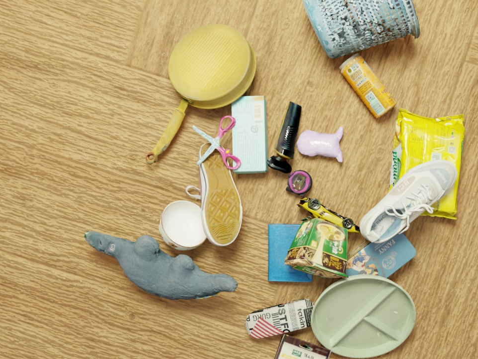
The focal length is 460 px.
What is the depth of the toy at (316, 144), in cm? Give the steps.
Edge pixels: (296, 144), (339, 144)
Real span across the view ~ 9.9 cm
Apparent span = 339 - 296 = 43 px
Depth = focal length * real span / apparent span = 460 * 9.9 / 43 = 105.9 cm
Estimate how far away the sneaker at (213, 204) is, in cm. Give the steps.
Edge pixels: (198, 165), (233, 242)
Real span across the view ~ 18.8 cm
Apparent span = sqrt((233 - 198)**2 + (242 - 165)**2) = 85 px
Depth = focal length * real span / apparent span = 460 * 18.8 / 85 = 101.7 cm
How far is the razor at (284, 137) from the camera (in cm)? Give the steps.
Edge pixels: (300, 106), (276, 170)
Real span across the view ~ 15.5 cm
Apparent span = sqrt((300 - 276)**2 + (170 - 106)**2) = 68 px
Depth = focal length * real span / apparent span = 460 * 15.5 / 68 = 104.9 cm
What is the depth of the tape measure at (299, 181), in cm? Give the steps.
Edge pixels: (300, 170), (300, 196)
Real span across the view ~ 5.9 cm
Apparent span = 196 - 170 = 26 px
Depth = focal length * real span / apparent span = 460 * 5.9 / 26 = 104.4 cm
